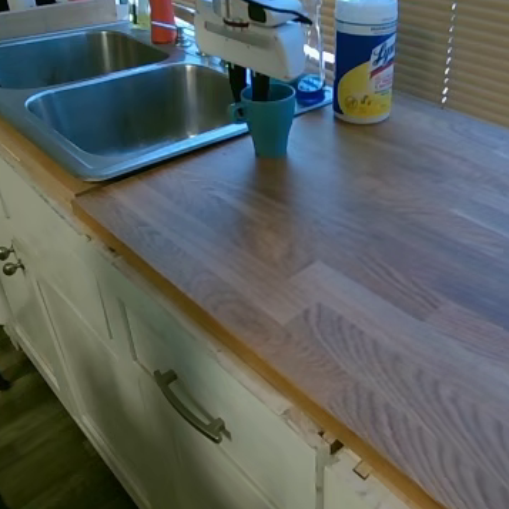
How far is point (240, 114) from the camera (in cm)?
89.0
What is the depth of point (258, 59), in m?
0.792
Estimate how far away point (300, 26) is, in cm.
76.1
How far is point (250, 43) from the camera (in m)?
0.790
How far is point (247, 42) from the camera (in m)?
0.793
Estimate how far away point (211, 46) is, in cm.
85.0
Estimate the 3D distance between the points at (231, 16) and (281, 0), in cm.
7.1
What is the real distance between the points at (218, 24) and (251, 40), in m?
0.069
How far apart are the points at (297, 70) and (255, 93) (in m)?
0.095
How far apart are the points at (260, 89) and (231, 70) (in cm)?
6.2
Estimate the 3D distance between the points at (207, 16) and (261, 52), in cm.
11.5
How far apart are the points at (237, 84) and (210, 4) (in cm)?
12.0
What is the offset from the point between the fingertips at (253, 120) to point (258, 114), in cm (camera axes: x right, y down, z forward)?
1.3, -0.4, -3.2
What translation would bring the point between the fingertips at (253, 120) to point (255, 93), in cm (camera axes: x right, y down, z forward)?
1.1, -3.3, -5.2
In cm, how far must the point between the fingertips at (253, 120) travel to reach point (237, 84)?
6.3
